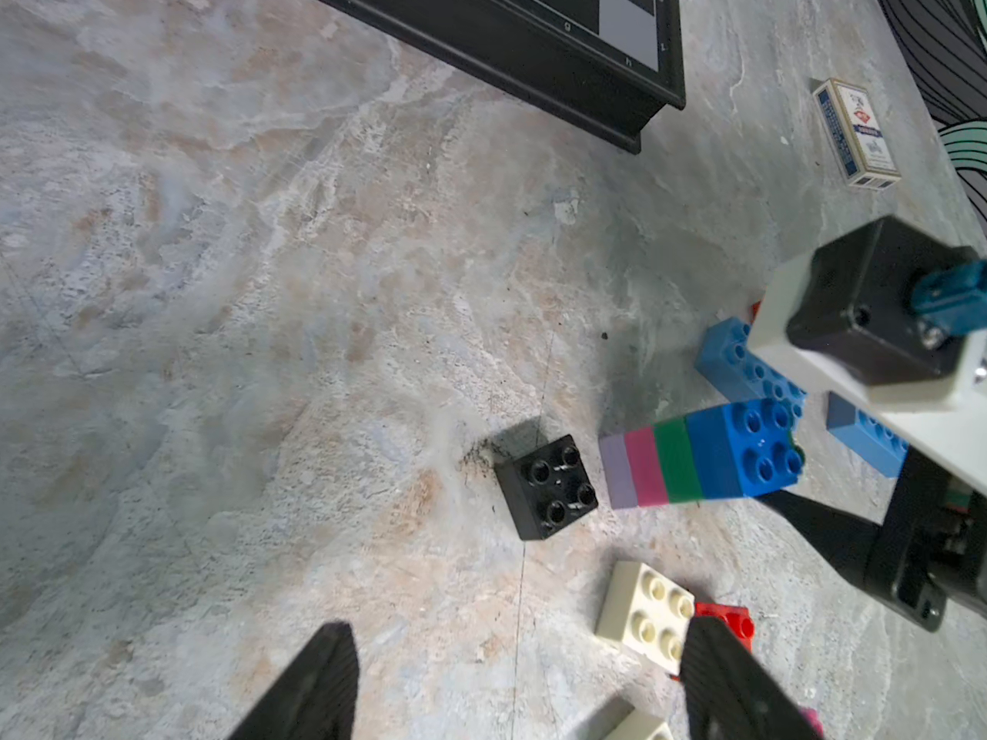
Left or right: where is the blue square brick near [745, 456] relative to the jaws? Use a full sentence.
The blue square brick near [745, 456] is positioned to the gripper's right.
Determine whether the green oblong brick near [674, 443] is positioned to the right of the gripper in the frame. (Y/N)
Y
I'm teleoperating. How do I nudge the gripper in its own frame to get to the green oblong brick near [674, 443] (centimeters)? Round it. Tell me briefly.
You'd move 6 centimeters right, 4 centimeters down and 11 centimeters forward.
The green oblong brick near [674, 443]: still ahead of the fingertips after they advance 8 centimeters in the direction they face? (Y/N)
Y
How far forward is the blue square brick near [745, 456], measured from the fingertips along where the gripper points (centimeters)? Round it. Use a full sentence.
The along-axis distance from the fingertips to the blue square brick near [745, 456] works out to 9 centimeters.
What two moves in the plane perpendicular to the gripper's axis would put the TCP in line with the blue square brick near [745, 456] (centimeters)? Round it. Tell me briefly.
Move the gripper 9 centimeters right and 3 centimeters down.
